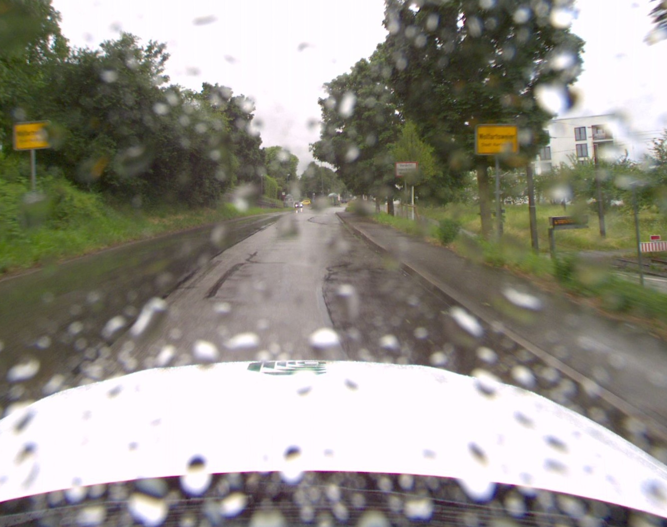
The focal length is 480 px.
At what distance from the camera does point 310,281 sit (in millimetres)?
7623

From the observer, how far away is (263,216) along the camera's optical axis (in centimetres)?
4925

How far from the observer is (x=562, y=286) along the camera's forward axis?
258 inches

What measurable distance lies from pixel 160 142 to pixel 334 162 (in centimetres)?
1531

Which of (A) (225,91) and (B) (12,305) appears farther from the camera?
(A) (225,91)

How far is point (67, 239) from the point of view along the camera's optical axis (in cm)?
1054

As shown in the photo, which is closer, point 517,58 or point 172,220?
point 517,58

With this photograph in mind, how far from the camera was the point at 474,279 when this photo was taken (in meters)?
7.36

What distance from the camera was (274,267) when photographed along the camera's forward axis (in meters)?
8.78

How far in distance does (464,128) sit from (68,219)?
35.4 ft

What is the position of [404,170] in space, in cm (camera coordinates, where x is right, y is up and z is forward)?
(291, 400, 2076)

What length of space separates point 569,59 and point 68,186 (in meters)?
14.2

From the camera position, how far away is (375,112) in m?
28.5

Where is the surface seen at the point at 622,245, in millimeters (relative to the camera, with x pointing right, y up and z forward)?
(19629, 1506, 36113)

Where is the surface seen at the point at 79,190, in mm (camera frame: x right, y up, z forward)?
(-8281, 2263, 14646)

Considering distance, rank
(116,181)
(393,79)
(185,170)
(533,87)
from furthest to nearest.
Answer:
1. (185,170)
2. (116,181)
3. (393,79)
4. (533,87)

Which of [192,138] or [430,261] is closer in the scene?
[430,261]

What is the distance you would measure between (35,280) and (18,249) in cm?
68

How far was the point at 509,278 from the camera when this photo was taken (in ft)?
24.7

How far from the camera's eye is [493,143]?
10778 mm

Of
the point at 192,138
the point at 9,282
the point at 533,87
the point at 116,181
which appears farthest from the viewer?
the point at 192,138

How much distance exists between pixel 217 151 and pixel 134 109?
7.61 metres

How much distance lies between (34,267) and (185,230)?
1035 centimetres
